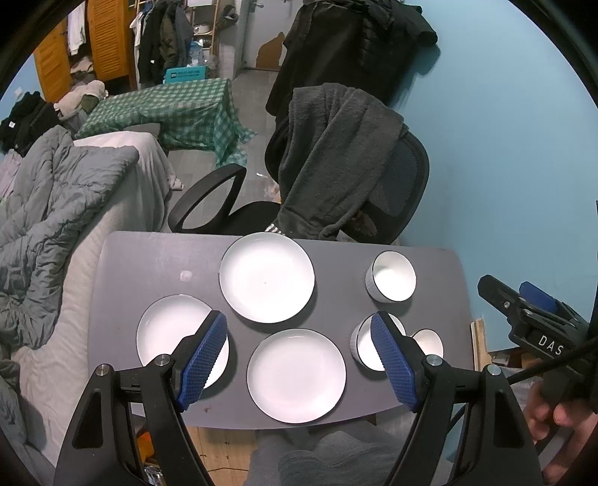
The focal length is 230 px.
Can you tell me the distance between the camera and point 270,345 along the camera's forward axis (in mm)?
364

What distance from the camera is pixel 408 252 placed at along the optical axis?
0.528 m

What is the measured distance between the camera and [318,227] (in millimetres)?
708

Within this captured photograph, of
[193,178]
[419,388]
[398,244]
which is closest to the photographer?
[419,388]

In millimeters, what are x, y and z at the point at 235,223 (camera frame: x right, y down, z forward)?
(-197, -88, 703)

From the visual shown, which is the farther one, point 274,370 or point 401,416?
point 401,416

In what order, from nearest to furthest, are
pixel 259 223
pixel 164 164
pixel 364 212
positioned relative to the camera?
pixel 364 212 → pixel 259 223 → pixel 164 164

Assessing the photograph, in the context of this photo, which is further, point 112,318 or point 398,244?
point 398,244

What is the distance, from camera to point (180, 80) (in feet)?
4.127

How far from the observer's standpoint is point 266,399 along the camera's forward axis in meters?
0.327

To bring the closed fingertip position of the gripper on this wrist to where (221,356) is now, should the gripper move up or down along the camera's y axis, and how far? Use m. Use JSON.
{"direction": "down", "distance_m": 0.140}

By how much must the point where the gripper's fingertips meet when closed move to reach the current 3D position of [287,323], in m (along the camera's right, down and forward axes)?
(-0.017, 0.097, 0.273)

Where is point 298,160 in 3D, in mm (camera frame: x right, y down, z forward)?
(3, -250, 593)

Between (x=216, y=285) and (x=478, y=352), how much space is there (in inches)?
26.45

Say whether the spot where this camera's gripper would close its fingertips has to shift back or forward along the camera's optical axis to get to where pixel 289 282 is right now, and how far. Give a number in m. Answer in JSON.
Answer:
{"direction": "forward", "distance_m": 0.298}

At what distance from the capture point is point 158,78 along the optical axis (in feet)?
3.990

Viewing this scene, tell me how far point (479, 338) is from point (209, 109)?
1.660 m

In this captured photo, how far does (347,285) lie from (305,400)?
243mm

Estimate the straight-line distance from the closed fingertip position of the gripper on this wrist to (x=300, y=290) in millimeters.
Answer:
288

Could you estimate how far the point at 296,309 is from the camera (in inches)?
15.37

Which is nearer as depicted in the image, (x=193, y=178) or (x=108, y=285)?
(x=108, y=285)

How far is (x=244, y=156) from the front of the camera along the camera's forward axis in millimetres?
1429

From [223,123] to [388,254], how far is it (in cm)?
127.7

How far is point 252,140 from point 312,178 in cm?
116.8

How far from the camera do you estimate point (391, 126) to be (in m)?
0.437

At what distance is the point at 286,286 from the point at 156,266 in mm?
261

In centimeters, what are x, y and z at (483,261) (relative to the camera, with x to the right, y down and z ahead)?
(51.7, 2.7, 48.2)
